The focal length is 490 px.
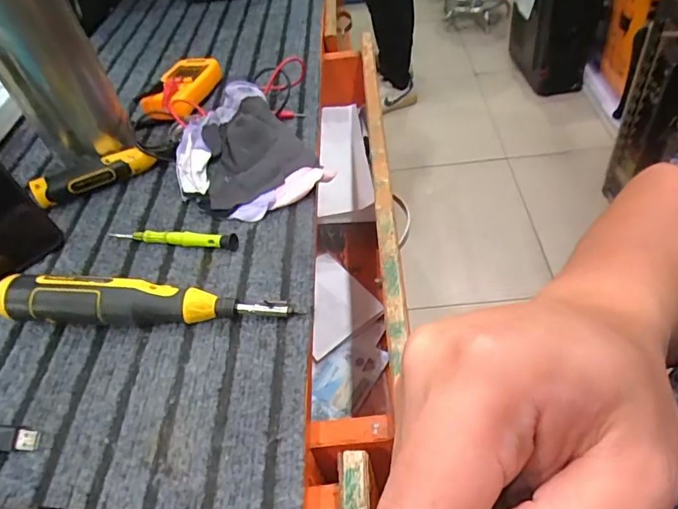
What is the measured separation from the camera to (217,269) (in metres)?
0.43

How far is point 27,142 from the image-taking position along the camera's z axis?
0.62 m

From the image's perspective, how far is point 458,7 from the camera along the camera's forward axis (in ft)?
8.04

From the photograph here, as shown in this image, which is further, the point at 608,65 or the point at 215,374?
the point at 608,65

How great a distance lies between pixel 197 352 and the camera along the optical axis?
0.37 metres

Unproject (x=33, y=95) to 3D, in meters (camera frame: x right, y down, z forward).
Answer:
(-0.295, -0.155, 0.504)

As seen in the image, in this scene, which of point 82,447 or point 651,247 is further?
point 82,447

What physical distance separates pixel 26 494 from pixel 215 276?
18.9 cm

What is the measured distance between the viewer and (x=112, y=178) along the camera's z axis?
52.7cm

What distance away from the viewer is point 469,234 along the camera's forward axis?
154.4 centimetres

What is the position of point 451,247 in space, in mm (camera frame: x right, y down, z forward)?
(357, -21, 1522)

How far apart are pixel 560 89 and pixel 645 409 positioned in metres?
2.00

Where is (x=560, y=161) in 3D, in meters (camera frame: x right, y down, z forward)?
(0.779, -0.328, 1.669)

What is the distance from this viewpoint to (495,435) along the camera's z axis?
124 millimetres

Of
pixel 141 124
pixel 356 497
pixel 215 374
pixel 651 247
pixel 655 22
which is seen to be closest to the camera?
pixel 651 247

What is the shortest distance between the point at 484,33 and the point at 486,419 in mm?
2614

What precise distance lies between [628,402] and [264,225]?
367 mm

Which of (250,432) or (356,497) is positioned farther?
(250,432)

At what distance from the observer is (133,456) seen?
0.33m

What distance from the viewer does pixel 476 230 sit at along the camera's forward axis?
154.9 cm

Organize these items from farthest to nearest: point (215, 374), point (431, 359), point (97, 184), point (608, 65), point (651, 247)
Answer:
point (608, 65), point (97, 184), point (215, 374), point (651, 247), point (431, 359)

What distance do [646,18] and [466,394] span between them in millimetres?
1869

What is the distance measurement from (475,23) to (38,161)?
2.35 metres
